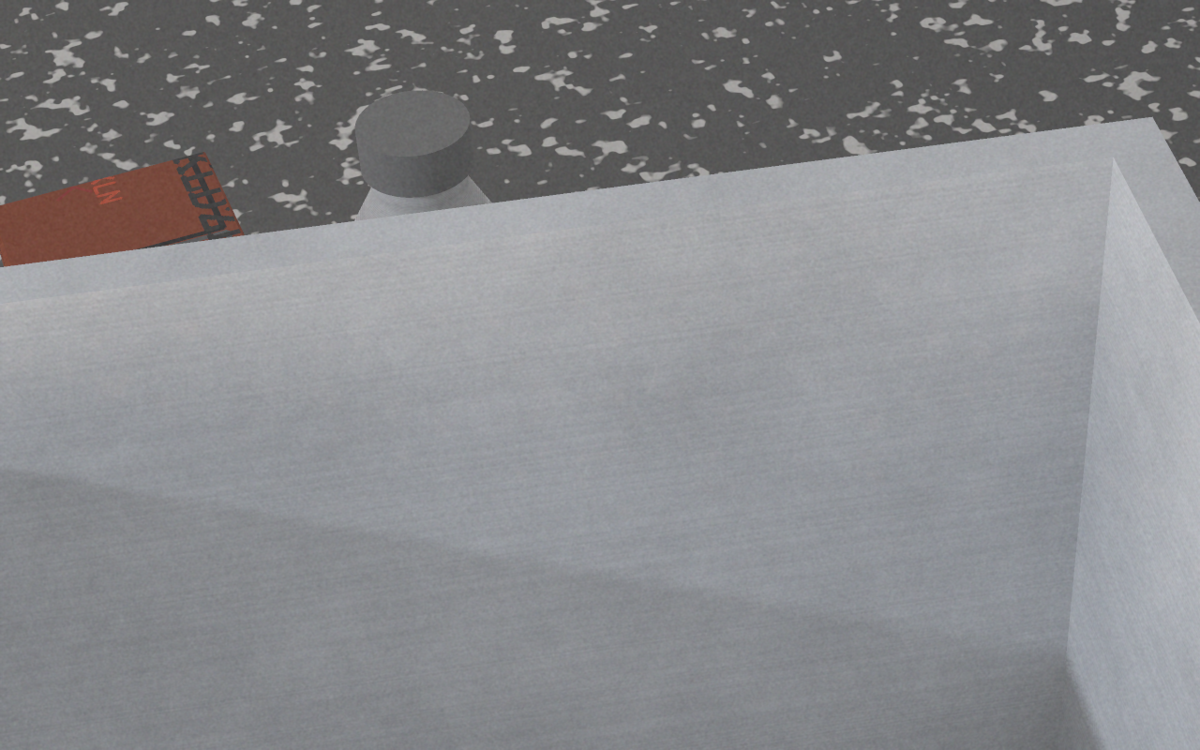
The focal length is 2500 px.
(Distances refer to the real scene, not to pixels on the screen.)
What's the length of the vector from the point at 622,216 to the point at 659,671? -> 15.1 centimetres
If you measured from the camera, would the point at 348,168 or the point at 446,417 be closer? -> the point at 446,417
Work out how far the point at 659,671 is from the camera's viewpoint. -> 66.9 centimetres
